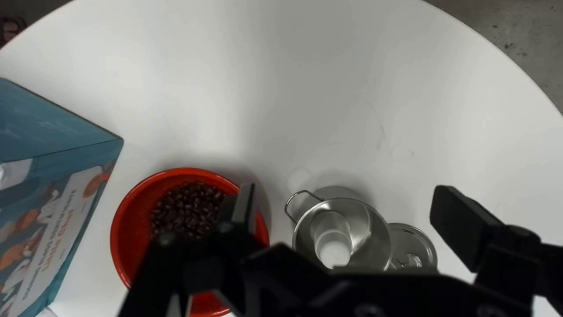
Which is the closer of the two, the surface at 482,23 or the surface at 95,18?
The surface at 95,18
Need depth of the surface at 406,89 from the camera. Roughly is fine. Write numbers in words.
Thirty-five centimetres
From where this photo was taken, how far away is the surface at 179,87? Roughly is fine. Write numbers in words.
Thirty-six centimetres
